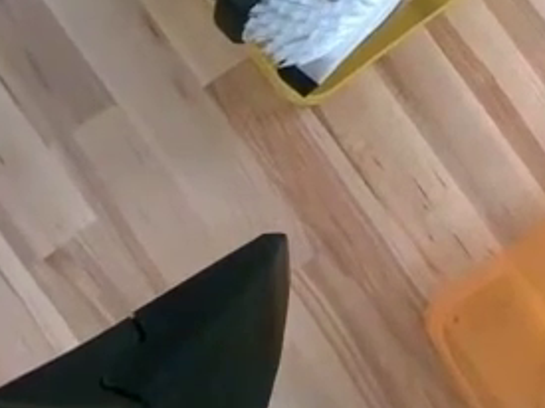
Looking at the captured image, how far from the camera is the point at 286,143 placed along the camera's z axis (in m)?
0.382

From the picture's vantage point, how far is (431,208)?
15.04 inches

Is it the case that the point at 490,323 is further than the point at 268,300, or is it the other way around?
the point at 490,323

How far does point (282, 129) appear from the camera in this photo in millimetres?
383

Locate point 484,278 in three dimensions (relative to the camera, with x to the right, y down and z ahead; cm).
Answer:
(12.9, 4.6, 38.0)

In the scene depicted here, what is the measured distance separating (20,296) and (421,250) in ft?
0.722

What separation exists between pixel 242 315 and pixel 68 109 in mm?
321

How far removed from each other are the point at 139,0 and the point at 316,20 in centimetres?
15.6

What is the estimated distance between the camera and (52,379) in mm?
67

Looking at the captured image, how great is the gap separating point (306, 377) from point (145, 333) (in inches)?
12.40

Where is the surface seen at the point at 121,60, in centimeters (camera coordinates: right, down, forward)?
(-8.4, -8.3, 38.2)

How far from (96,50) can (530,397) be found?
326mm

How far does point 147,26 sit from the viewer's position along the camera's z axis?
1.257 ft

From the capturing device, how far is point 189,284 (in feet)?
0.289

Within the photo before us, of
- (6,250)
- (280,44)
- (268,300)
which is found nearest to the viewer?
(268,300)

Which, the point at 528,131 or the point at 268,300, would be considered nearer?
the point at 268,300

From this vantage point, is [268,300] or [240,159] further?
[240,159]

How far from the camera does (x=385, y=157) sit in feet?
1.258

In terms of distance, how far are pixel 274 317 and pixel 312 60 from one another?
0.693 feet

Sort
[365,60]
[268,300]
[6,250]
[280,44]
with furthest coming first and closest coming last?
[6,250] > [365,60] > [280,44] > [268,300]

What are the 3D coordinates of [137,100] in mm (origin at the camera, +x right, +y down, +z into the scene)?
(-74, -60, 381)

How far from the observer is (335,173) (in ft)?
1.254

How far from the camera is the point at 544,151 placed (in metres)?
0.386
